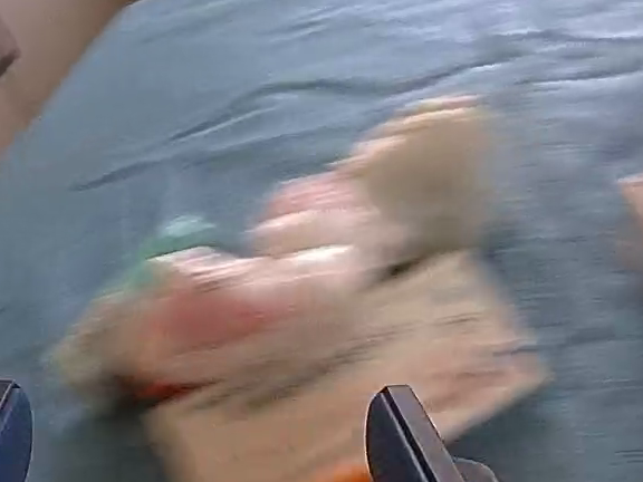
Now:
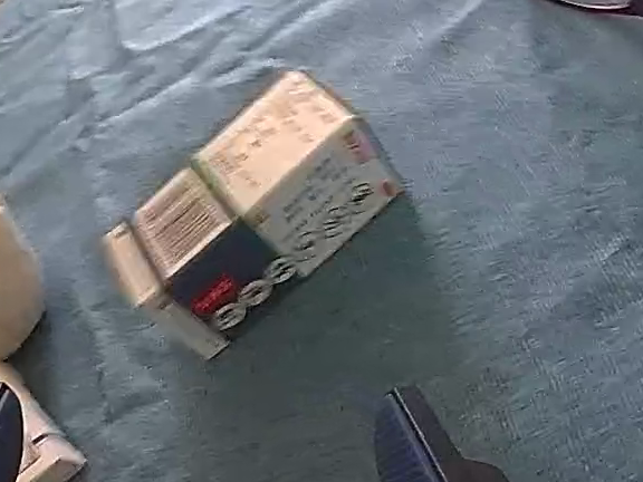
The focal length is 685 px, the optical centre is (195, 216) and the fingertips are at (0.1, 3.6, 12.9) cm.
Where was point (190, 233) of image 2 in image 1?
out of view
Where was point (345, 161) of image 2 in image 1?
out of view
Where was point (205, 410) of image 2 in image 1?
out of view
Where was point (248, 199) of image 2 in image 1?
out of view
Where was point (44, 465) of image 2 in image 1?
[519, 366]
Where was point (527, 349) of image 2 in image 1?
out of view
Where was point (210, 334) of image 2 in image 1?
out of view
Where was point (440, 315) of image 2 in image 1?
out of view
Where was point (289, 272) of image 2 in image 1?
out of view
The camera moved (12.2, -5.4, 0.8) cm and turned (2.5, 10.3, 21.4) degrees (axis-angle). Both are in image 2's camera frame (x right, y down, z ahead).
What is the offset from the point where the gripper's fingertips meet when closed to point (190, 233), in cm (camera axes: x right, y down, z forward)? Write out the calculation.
In image 1: out of view, so can't triangulate
Estimated depth ≈ 18.2 cm
Right of the camera = (x - centre x) * depth / focal length = (190 - 195) * 18.2 / 685 = -0.1 cm
Down from the camera = (y - centre y) * depth / focal length = (233 - 216) * 18.2 / 685 = 0.5 cm
Offset = (right, down, depth) - fingertips = (-0.1, 0.5, 18.2) - (0.1, 3.6, 12.9) = (-0.2, -3.1, 5.3) cm
Between the fingers? no
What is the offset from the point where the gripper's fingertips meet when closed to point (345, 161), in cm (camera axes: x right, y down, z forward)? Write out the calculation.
In image 1: out of view, so can't triangulate
Estimated depth ≈ 17.7 cm
Right of the camera = (x - centre x) * depth / focal length = (345 - 195) * 17.7 / 685 = 3.9 cm
Down from the camera = (y - centre y) * depth / focal length = (161 - 216) * 17.7 / 685 = -1.4 cm
Offset = (right, down, depth) - fingertips = (3.9, -1.4, 17.7) - (0.1, 3.6, 12.9) = (3.8, -5.0, 4.8) cm
Between the fingers? no
